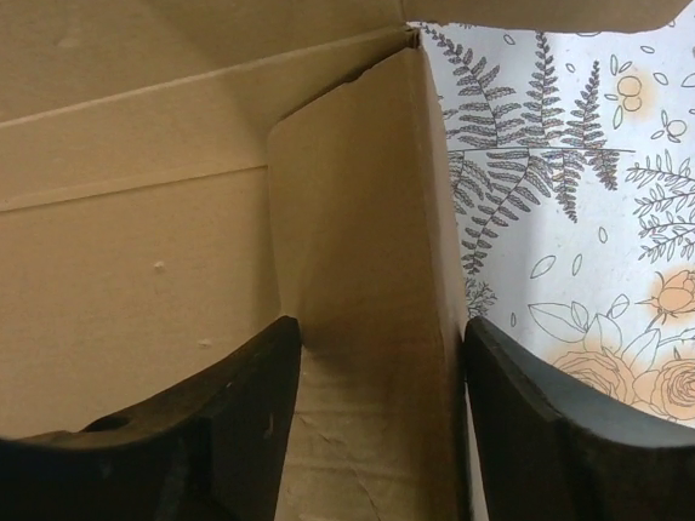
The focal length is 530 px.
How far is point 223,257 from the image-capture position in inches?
7.58

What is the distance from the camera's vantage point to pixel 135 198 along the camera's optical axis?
20.7cm

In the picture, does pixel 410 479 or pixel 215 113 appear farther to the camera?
pixel 215 113

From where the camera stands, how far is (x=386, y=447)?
0.434 feet

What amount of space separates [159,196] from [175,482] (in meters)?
0.15

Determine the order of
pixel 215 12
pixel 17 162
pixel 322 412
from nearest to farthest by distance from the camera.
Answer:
pixel 215 12 < pixel 322 412 < pixel 17 162

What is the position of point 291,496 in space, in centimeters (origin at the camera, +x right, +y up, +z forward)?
(-1.6, -6.9, 15.4)

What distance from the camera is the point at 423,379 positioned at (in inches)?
4.93

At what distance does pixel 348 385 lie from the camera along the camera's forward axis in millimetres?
140

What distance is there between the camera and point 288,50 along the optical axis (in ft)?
0.43

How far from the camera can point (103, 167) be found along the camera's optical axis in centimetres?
18.9

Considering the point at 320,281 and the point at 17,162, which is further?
the point at 17,162

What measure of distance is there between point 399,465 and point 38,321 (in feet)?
0.55

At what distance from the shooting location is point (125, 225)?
208 millimetres

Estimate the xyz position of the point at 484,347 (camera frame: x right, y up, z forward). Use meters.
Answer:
(0.032, -0.020, 0.119)

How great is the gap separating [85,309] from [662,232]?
0.23m

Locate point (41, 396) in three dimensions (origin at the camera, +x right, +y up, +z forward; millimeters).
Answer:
(-122, -54, 216)

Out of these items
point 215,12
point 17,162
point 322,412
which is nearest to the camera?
point 215,12

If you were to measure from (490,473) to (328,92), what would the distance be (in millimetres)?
106

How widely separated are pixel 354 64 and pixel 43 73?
79mm

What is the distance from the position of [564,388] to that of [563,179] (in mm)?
132

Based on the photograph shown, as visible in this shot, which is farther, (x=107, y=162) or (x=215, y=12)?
(x=107, y=162)

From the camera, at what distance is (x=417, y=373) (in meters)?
0.13
